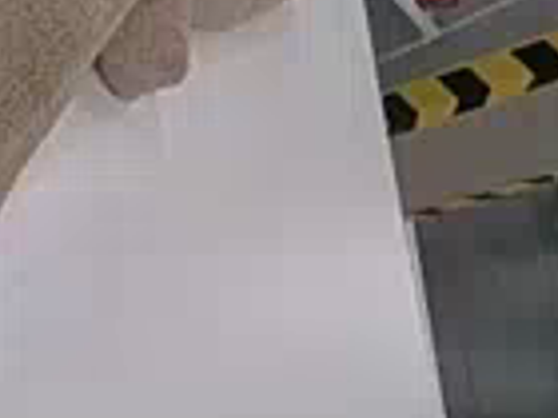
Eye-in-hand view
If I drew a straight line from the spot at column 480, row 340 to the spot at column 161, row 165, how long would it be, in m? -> approximately 3.554 m
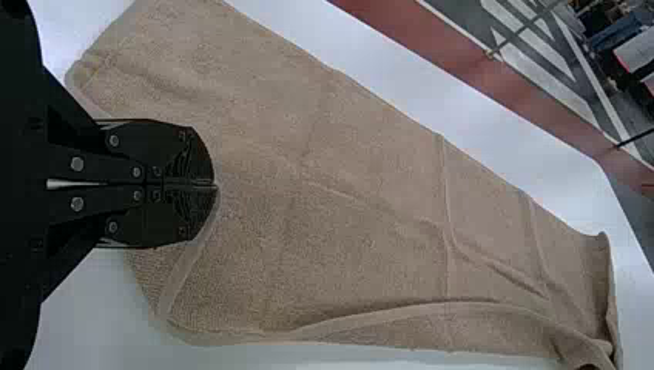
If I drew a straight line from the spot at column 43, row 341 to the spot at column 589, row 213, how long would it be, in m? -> approximately 0.871 m
